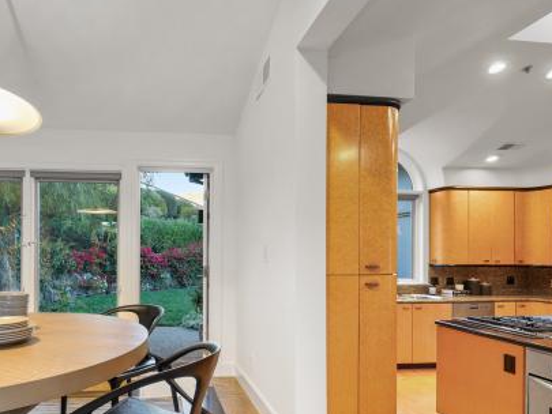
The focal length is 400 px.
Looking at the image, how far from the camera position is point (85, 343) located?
132 centimetres

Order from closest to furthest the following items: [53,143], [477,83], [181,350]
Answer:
[181,350], [53,143], [477,83]

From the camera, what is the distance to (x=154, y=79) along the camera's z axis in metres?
3.18

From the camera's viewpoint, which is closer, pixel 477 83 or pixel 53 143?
pixel 53 143

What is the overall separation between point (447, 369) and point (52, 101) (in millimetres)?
3738

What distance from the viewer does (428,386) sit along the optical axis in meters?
4.11

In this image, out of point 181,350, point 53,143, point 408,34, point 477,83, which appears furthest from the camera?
point 477,83

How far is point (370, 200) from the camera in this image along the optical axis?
2332 millimetres

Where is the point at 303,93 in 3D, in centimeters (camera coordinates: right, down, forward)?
(10, -57, 225)

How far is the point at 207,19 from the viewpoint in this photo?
2.79m

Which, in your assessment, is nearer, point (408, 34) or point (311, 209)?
point (311, 209)

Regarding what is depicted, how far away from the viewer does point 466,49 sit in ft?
11.4

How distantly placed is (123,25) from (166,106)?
0.84 m

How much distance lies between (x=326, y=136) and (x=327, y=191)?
11.2 inches

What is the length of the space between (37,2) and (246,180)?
1.88 m

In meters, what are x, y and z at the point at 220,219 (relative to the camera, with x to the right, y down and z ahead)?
(-0.57, 0.15, 3.79)

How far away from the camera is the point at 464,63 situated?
384 cm

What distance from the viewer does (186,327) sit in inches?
148

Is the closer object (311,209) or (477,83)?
(311,209)

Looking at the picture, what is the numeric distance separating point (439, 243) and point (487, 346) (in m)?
2.76

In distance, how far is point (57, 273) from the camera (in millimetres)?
3439

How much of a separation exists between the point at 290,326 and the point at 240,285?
1.44 metres

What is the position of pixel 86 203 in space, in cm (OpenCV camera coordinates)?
(-184, -3, 358)
